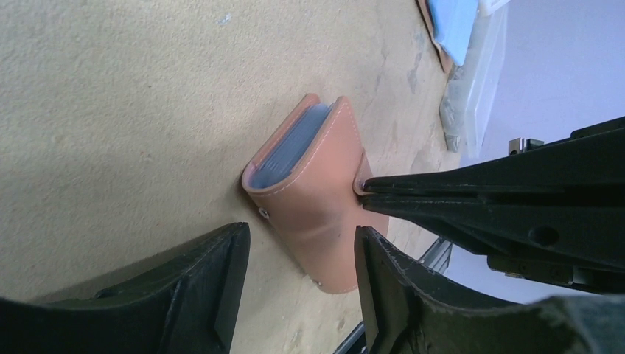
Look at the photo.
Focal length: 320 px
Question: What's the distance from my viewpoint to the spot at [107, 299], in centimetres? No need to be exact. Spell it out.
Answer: Six centimetres

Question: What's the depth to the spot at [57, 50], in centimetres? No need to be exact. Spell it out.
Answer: Eight centimetres

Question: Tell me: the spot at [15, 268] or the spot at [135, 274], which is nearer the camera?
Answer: The spot at [15, 268]

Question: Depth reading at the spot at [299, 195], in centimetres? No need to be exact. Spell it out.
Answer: Fourteen centimetres

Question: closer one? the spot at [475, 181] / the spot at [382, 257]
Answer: The spot at [382, 257]

